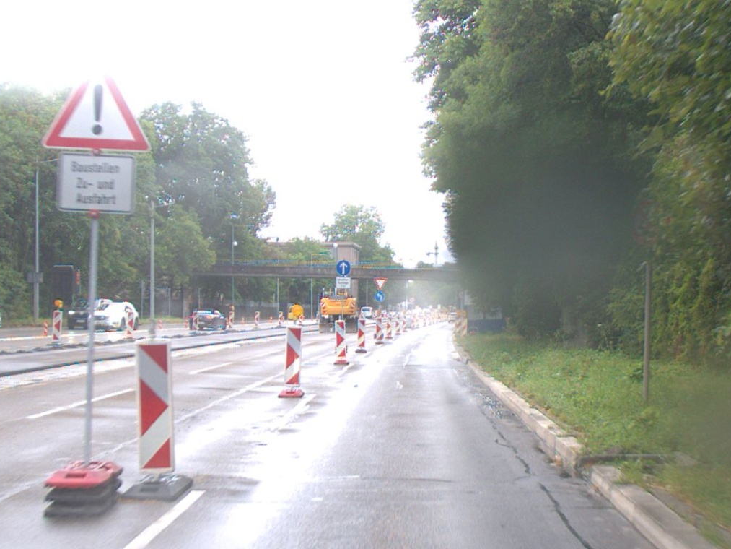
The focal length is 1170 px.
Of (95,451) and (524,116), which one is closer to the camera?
(95,451)

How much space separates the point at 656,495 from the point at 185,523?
3585 millimetres

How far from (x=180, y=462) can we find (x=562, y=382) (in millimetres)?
10665

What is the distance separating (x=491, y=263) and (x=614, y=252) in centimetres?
1281

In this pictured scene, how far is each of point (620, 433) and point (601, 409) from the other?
2.69m

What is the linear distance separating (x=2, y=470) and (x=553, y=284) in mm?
29864

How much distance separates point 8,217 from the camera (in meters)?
72.2

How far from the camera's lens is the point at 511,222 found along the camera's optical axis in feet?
121

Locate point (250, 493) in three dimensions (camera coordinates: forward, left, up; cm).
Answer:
(978, 96, -175)

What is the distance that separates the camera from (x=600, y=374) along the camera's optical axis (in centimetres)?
1951

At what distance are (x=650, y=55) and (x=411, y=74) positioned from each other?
37.5 meters

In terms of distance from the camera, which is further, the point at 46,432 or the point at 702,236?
the point at 46,432

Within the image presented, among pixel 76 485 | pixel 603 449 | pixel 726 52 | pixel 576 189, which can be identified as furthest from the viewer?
pixel 576 189

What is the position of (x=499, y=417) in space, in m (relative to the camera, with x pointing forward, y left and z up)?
(17.22, -2.00, -2.02)

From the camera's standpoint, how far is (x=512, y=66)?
35493 mm

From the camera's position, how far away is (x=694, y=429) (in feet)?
39.5

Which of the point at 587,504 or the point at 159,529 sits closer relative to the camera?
the point at 159,529

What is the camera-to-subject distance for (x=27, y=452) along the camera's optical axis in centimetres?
1244

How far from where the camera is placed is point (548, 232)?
33.1 m

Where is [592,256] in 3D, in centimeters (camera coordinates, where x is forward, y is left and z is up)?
(3347, -657, 50)

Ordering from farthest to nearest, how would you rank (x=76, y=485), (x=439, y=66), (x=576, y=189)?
(x=439, y=66), (x=576, y=189), (x=76, y=485)

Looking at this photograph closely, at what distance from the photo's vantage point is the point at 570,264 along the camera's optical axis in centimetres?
3322

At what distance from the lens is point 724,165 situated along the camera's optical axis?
25.3 ft
